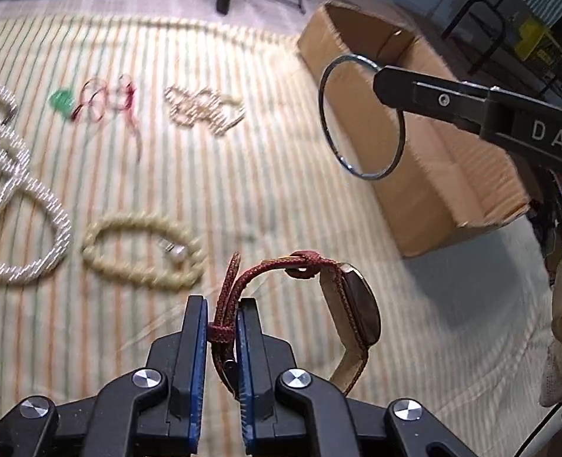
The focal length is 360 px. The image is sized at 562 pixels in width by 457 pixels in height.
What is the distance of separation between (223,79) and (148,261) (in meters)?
0.182

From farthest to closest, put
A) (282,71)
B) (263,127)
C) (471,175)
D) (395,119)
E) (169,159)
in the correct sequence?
1. (471,175)
2. (282,71)
3. (263,127)
4. (395,119)
5. (169,159)

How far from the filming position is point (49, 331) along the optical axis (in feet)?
0.521

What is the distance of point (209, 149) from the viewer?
25.4 cm

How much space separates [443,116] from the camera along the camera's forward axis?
0.453 feet

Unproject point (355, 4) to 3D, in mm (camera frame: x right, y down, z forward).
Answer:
(145, -381, 536)

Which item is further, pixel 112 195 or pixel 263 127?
pixel 263 127

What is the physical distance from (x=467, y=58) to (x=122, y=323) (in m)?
2.218

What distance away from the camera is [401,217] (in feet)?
0.914

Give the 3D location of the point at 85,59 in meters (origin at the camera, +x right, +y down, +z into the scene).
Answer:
(-0.158, -0.142, 0.247)

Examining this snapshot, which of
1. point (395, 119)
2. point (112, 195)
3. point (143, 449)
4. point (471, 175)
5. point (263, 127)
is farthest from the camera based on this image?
point (471, 175)

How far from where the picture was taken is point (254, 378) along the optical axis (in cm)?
7.9

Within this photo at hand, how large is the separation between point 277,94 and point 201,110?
0.263 feet

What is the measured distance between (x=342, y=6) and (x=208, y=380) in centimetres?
36.9

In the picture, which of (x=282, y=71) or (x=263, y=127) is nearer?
(x=263, y=127)

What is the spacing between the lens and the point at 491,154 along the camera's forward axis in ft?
1.157

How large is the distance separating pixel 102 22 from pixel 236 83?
0.472ft

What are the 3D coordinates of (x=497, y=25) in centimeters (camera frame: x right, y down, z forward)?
(145.9, -124.6, 175.6)

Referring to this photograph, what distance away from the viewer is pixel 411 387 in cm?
23.8

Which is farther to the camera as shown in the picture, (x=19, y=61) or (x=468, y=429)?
(x=468, y=429)

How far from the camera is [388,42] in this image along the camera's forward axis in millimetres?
401

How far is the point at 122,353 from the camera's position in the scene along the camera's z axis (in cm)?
17.3

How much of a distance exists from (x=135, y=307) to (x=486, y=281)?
0.327m
